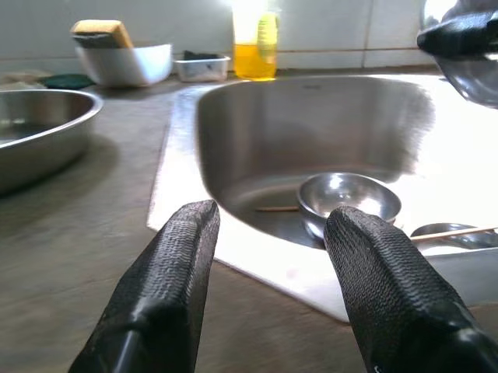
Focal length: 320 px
| depth reading for the small steel bowl | 483 mm |
| depth reading for the yellow soap bottle | 485 mm |
| depth reading for the thin stick | 425 mm |
